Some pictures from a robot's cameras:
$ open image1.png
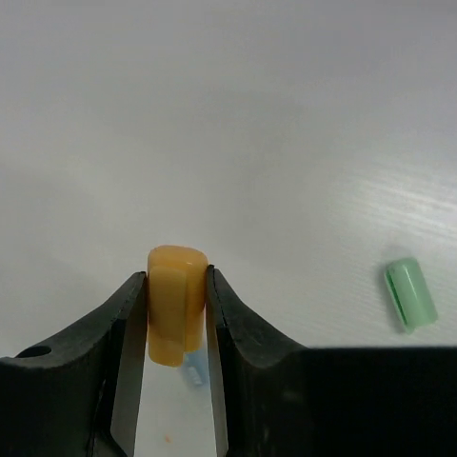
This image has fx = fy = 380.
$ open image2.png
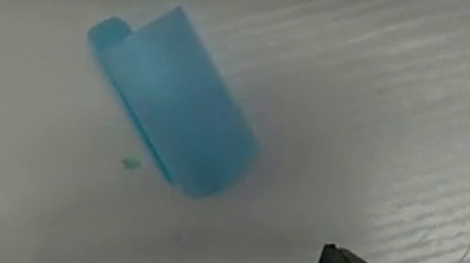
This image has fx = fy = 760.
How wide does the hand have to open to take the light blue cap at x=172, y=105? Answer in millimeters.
22 mm
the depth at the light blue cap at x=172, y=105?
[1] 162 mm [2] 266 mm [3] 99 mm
[1]
